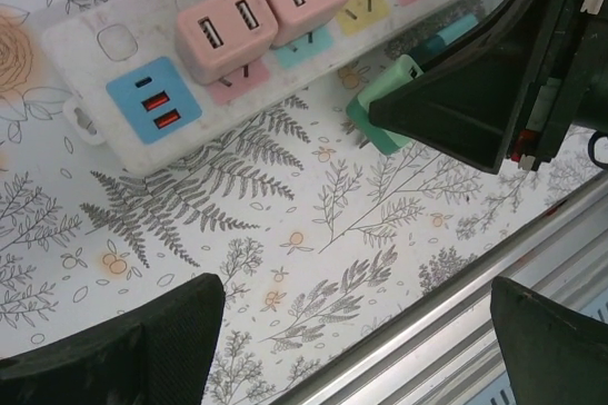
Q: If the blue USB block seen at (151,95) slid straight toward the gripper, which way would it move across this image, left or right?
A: right
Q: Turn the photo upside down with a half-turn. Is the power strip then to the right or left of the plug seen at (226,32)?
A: right
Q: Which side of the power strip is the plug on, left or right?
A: right
